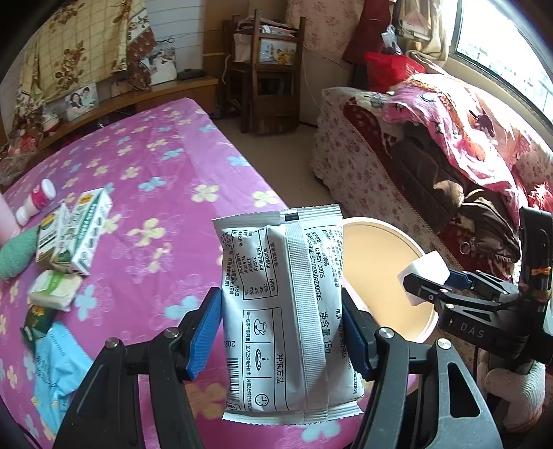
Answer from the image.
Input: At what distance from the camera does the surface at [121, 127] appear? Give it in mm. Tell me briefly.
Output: 433 mm.
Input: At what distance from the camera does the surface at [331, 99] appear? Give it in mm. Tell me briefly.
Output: 687 mm.
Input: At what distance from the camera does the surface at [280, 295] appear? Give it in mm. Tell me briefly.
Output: 102 mm.
